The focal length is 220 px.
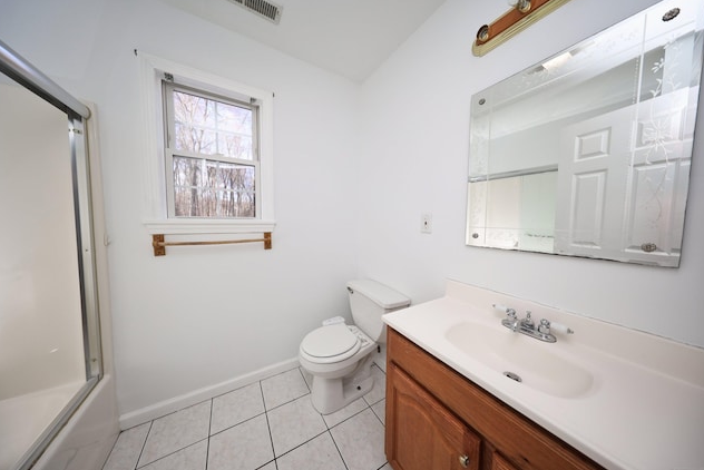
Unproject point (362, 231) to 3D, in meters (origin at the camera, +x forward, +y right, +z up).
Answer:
(1.91, 0.09, 0.04)

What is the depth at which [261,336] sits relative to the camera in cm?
163

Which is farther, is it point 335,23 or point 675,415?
point 335,23

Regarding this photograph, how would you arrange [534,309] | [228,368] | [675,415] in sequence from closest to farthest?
[675,415] < [534,309] < [228,368]

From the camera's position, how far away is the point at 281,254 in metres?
1.65

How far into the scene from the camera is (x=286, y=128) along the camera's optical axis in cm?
159

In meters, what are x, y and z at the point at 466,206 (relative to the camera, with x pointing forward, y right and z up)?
(1.13, 0.59, 0.15)

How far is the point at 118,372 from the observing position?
1248 mm

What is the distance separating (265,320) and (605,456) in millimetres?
1681

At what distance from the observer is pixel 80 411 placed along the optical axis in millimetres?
999

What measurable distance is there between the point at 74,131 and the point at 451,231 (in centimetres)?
196

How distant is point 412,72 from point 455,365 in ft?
5.27

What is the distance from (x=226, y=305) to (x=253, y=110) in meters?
1.39

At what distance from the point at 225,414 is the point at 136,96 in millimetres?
1908

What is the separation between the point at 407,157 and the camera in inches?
57.0

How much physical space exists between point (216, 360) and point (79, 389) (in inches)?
23.4

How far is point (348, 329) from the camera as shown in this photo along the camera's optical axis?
5.08 feet

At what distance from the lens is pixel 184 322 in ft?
4.53

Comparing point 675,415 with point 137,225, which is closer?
point 675,415

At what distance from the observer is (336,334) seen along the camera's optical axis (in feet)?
4.82

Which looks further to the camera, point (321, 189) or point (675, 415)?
point (321, 189)

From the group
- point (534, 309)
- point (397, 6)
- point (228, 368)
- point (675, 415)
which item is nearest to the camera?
point (675, 415)

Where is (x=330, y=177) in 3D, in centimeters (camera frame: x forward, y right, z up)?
(180, -18, 47)
